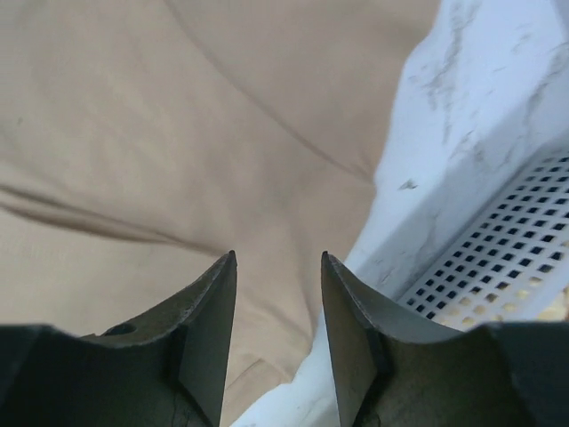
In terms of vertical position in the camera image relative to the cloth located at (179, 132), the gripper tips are further down.
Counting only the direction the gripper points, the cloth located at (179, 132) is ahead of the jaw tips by 9.1 centimetres.
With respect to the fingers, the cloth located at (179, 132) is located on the left.
